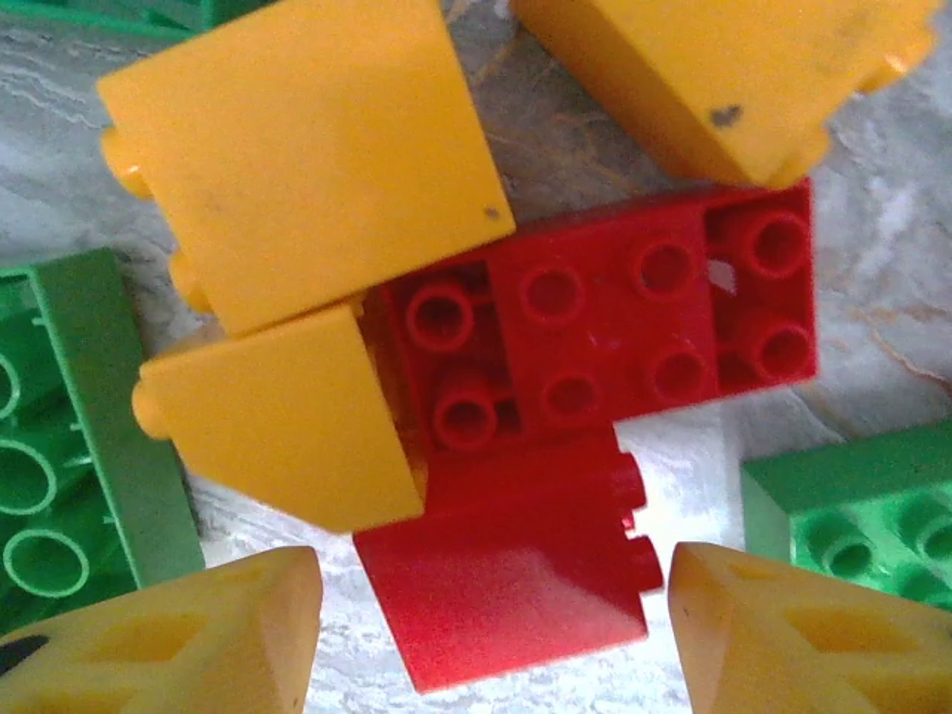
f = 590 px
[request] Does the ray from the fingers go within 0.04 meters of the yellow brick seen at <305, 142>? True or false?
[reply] false
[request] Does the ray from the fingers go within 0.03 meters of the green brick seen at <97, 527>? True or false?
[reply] false
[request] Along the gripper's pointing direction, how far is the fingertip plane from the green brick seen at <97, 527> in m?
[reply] 0.006 meters
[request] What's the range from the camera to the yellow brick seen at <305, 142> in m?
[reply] 0.066 meters
